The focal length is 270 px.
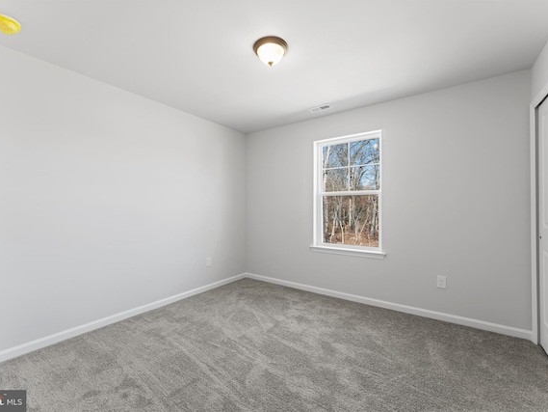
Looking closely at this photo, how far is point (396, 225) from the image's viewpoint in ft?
10.6

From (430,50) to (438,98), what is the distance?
866 mm

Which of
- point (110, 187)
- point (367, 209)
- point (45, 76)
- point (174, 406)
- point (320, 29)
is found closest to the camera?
point (174, 406)

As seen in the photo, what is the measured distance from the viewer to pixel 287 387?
1.81m

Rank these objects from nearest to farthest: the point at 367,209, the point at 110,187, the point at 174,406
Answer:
the point at 174,406
the point at 110,187
the point at 367,209

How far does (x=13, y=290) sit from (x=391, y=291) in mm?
3709

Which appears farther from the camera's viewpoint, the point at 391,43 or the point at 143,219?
the point at 143,219

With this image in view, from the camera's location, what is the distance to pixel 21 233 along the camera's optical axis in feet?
7.23

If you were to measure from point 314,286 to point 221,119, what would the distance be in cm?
275

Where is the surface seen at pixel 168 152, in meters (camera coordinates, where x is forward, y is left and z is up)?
(3.38, 1.35, 0.67)

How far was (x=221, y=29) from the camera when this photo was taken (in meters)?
1.95

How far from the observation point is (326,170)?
155 inches

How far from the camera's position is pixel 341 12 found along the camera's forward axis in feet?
5.91

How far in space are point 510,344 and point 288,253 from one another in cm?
257

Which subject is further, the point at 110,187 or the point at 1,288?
the point at 110,187

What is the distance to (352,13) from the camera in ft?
5.98

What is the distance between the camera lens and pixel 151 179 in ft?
10.5

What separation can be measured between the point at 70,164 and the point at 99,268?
1.07 metres

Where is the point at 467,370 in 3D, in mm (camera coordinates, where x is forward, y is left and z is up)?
(2004, -1418, -1209)

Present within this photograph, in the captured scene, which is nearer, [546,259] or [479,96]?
[546,259]

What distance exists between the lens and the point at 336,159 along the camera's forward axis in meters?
3.84

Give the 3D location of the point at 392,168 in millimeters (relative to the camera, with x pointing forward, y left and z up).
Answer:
(3237, -1410, 448)

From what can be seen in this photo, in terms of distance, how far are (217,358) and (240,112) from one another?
290 cm
